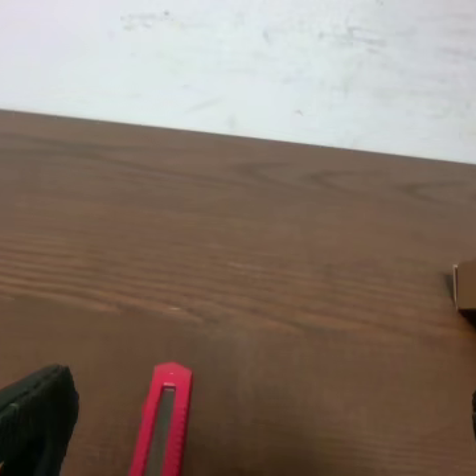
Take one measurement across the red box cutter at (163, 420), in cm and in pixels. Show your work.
Real size ≈ 2.5 cm
Edges: (142, 417), (185, 425)
Apparent size = √((185 - 142)² + (425 - 417)²) = 44 px
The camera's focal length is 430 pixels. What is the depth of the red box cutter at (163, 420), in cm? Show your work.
Distance = focal length × real size / apparent size = 430 × 2.5 / 44 = 24.4 cm
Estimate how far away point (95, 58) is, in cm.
53.7
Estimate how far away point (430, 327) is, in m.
0.334
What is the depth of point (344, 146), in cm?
58.3
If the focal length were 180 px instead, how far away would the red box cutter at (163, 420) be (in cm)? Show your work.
Distance = focal length × real size / apparent size = 180 × 2.5 / 44 = 10.2 cm
